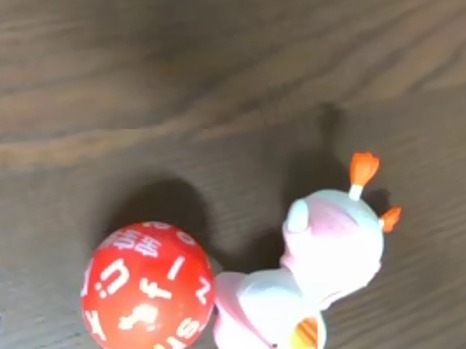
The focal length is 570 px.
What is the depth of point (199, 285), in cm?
25.9
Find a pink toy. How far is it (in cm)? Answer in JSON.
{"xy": [271, 301], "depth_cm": 27.5}
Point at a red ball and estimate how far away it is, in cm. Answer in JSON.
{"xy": [147, 294], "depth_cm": 24.6}
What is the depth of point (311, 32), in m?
0.36
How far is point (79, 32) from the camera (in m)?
0.33
